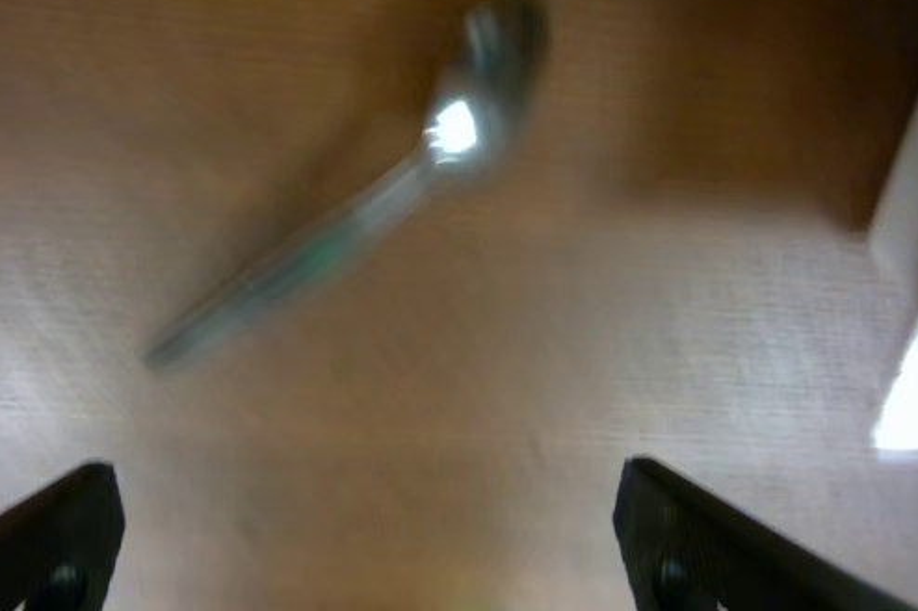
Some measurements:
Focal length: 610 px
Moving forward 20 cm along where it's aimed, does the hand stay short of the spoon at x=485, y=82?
no

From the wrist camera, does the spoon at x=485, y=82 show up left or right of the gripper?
right

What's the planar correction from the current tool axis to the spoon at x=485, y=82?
right by 2.7 cm, up by 5.1 cm

